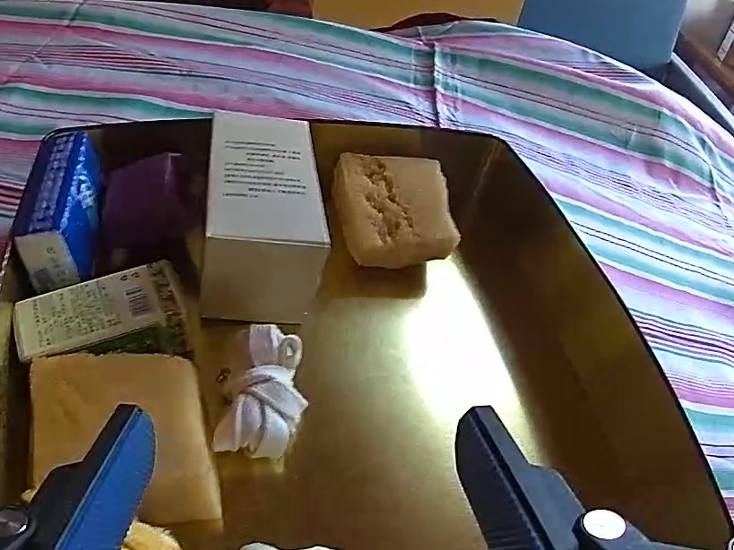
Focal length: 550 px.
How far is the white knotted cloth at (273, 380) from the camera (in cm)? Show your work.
Physical span ≈ 5.0 cm
Edges: (248, 456), (289, 336)
Span in pixels = √((289 - 248)² + (456 - 336)²) = 127 px
Distance = focal length × physical span / span in pixels = 550 × 5.0 / 127 = 21.7 cm
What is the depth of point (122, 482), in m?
0.10
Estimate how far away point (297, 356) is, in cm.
22.2
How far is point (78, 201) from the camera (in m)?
0.23
